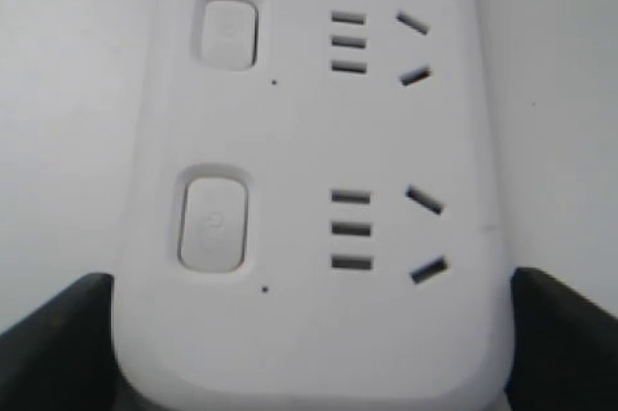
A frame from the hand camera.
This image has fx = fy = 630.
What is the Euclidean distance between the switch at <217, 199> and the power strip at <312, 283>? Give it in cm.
About 2.1 centimeters.
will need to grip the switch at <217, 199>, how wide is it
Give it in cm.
About 1.0 centimeters.
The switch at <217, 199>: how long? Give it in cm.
About 1.6 centimeters.
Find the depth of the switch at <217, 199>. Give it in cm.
About 10.8 centimeters.
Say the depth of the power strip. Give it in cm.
About 10.3 centimeters.
